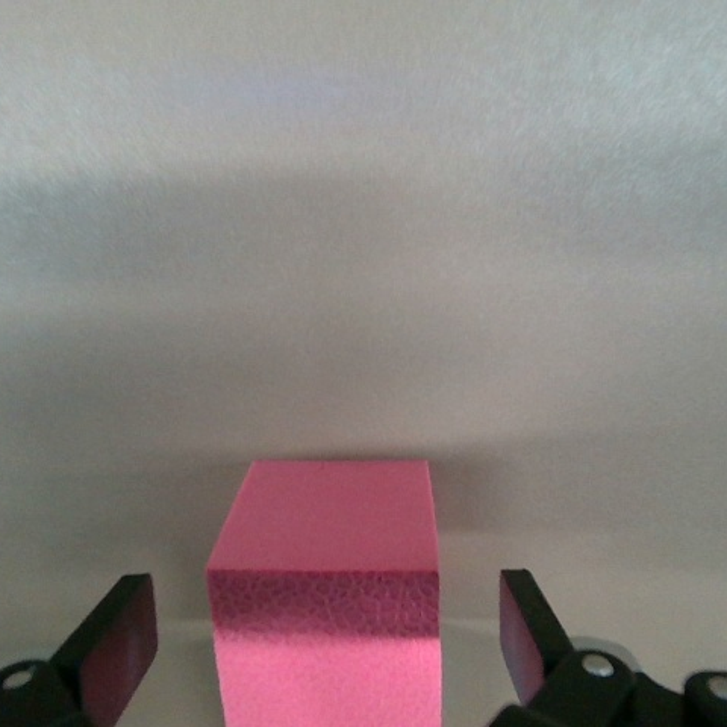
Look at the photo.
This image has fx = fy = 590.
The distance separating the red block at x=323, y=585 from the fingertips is 1 inch.
